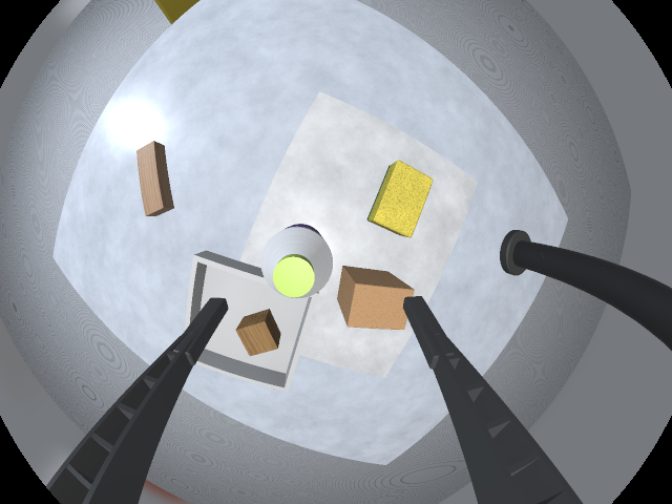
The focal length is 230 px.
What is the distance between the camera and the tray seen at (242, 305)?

approx. 32.0cm

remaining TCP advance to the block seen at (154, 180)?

approx. 18.0cm

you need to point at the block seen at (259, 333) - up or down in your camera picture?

down

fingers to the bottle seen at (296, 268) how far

approx. 5.6cm

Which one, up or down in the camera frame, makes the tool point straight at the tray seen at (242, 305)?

down

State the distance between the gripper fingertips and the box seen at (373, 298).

approx. 14.7cm

